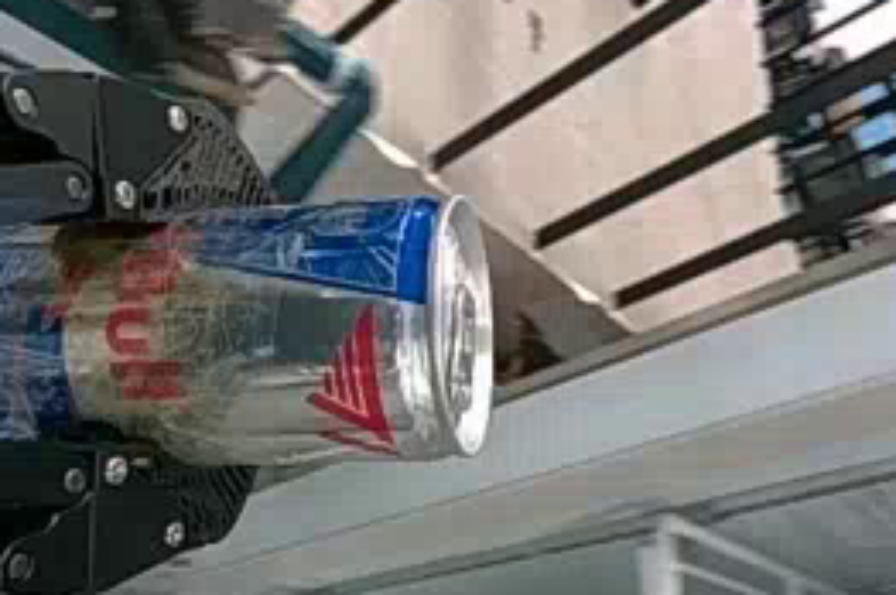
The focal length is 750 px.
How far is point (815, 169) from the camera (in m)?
4.425
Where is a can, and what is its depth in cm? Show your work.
Location: (254, 336)
Endpoints: (184, 219), (191, 462)
Size in the image = √((191 − 184)² + (462 − 219)²) = 243 px
True size ≈ 4.6 cm
Depth = focal length × true size / size in the image = 750 × 4.6 / 243 = 14.2 cm
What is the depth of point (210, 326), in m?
0.132
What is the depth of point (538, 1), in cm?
204.2
